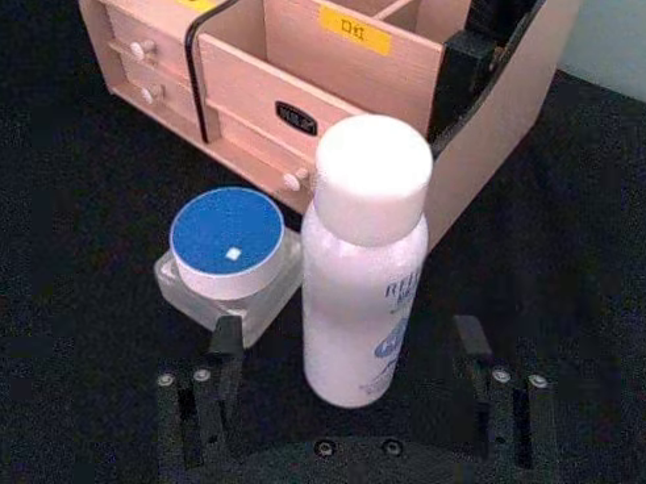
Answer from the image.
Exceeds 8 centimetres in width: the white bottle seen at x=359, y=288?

no

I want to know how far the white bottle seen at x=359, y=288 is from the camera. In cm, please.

approximately 16.7 centimetres

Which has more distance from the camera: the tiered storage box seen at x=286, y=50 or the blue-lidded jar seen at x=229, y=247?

the tiered storage box

